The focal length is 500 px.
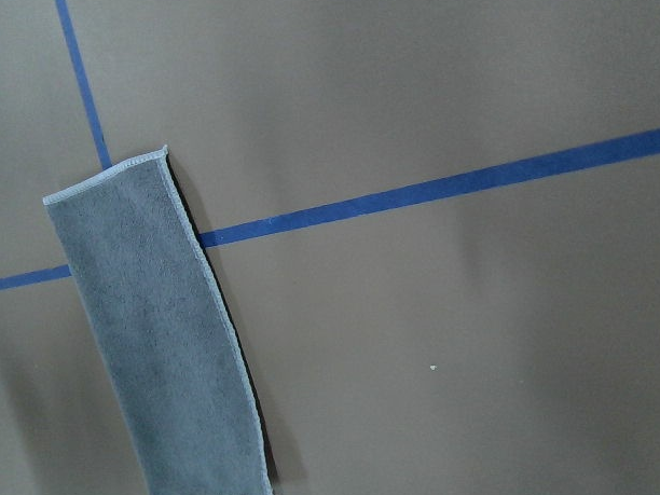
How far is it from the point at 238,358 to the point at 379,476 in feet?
0.376

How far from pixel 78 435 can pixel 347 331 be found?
0.295 meters

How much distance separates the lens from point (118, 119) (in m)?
0.340

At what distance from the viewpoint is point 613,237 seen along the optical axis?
220 millimetres

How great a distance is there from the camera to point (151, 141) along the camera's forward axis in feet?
1.083

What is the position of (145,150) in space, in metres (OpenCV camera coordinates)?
(-0.125, -0.066, 0.334)

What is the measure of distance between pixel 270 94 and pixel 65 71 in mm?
176

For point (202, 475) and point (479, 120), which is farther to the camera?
point (202, 475)

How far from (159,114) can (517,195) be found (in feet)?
0.743

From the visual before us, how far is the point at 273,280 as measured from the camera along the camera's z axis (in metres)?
0.308

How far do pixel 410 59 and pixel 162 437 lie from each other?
32.2 cm

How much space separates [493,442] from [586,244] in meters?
0.116

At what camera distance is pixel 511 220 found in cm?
23.8

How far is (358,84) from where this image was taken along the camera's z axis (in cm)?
25.9

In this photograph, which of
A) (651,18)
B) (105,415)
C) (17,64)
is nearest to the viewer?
(651,18)

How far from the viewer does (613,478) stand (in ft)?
0.794

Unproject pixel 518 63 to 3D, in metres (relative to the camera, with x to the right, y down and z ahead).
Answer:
(0.085, -0.083, 0.223)

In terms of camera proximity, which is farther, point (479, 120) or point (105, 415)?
point (105, 415)

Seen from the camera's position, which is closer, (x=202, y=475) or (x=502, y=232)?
(x=502, y=232)

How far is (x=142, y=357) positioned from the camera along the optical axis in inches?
14.65

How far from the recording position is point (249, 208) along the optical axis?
305 millimetres

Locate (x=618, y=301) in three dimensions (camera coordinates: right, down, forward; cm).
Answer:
(13.0, 2.4, 22.5)

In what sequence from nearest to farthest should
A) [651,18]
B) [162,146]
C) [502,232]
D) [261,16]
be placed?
1. [651,18]
2. [502,232]
3. [261,16]
4. [162,146]
